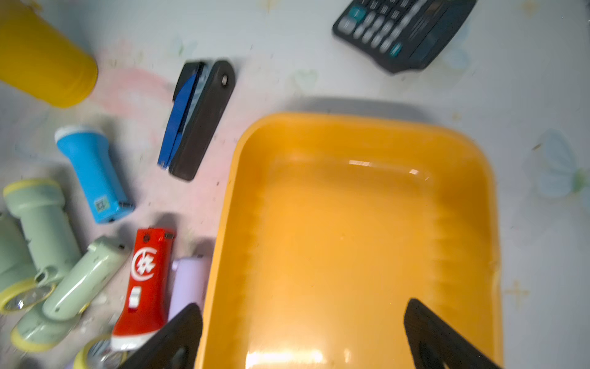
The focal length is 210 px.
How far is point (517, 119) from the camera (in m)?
0.271
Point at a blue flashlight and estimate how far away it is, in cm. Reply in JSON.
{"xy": [83, 142], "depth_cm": 26.1}
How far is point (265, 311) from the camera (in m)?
0.249
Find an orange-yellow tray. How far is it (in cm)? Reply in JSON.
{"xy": [359, 224], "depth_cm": 25.8}
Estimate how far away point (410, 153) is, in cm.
24.0
